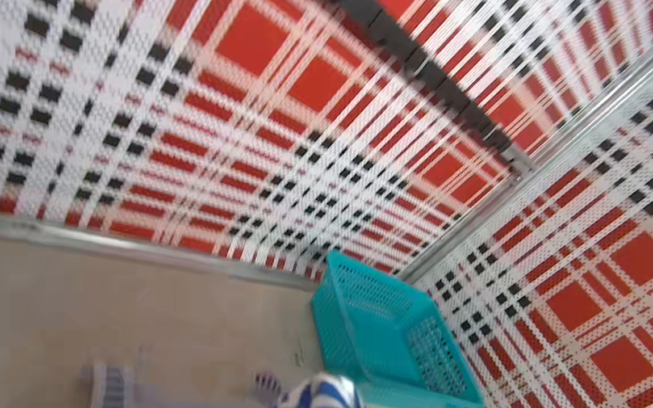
pixel (57, 60) depth:
0.400 metres.
pixel (570, 99) depth:
0.777 metres.
pixel (389, 166) depth:
0.733 metres.
